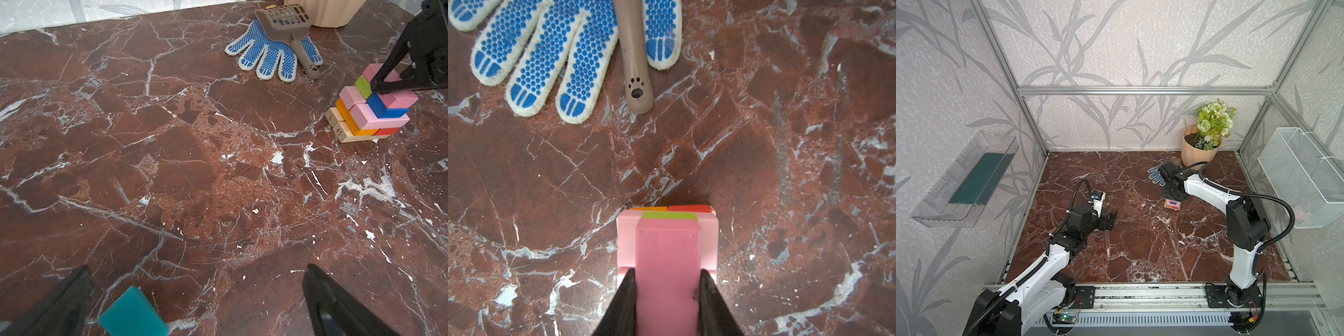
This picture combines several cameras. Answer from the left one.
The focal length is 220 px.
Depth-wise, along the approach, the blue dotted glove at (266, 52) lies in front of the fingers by 36 centimeters.
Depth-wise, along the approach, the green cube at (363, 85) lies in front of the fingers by 23 centimeters.
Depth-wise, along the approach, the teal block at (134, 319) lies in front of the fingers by 3 centimeters.
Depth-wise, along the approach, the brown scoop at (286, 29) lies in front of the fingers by 39 centimeters.
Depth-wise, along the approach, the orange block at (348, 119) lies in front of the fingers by 22 centimeters.
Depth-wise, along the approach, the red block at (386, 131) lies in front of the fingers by 20 centimeters.
